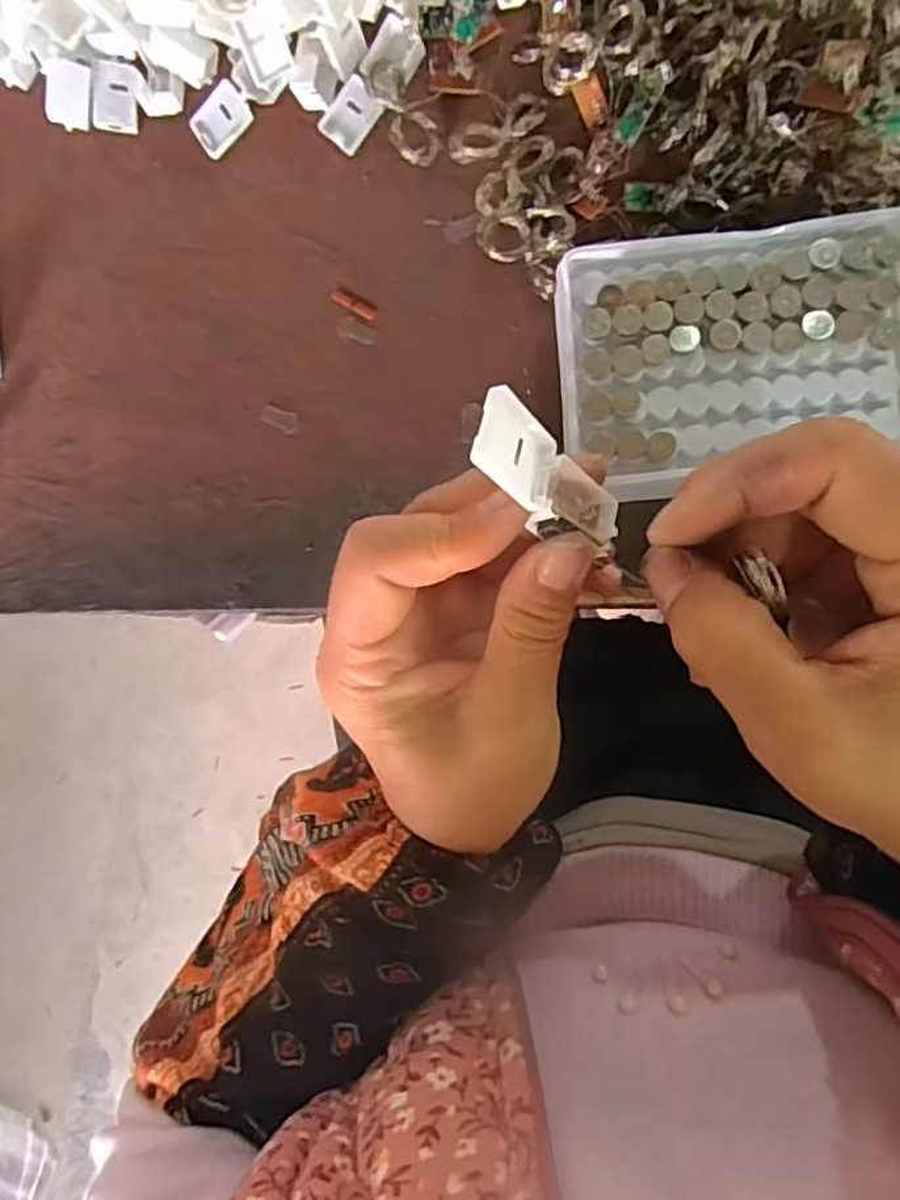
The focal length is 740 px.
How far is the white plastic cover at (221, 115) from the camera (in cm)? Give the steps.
Edges: (243, 94), (198, 143)
Physical size ≈ 3.0 cm
Apparent size = √((243 − 198)² + (143 − 94)²) = 67 px
Depth = focal length × physical size / apparent size = 740 × 3.0 / 67 = 33.1 cm
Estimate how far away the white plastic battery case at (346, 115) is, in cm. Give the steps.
Edges: (369, 90), (332, 143)
Physical size ≈ 2.9 cm
Apparent size = √((369 − 332)² + (143 − 90)²) = 65 px
Depth = focal length × physical size / apparent size = 740 × 2.9 / 65 = 33.0 cm
